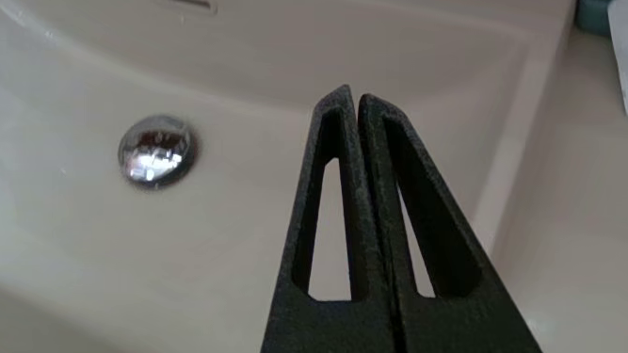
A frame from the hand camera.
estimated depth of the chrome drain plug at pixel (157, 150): 20.5 inches
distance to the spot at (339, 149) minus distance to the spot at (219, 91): -16.8 inches
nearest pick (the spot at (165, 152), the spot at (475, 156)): the spot at (475, 156)
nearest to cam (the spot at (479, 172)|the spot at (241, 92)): the spot at (479, 172)
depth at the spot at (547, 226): 14.6 inches
